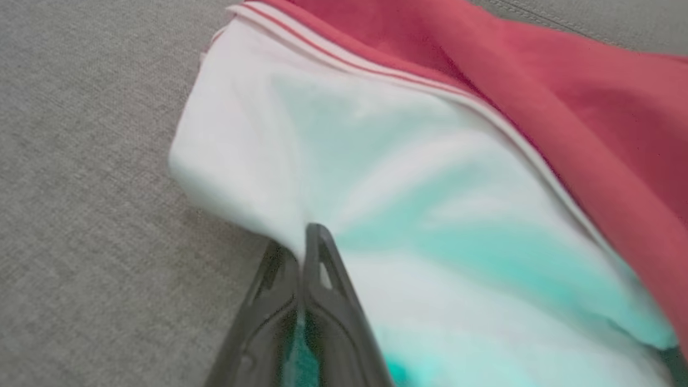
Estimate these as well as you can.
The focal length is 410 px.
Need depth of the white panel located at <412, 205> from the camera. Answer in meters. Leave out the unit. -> 0.106
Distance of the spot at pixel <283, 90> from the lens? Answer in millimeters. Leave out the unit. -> 116
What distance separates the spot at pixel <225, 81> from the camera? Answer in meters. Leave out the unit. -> 0.111
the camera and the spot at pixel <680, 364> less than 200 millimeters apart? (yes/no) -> yes
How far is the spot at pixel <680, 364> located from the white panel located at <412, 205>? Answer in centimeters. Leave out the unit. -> 7.5
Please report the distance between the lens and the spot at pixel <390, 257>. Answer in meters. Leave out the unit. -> 0.102
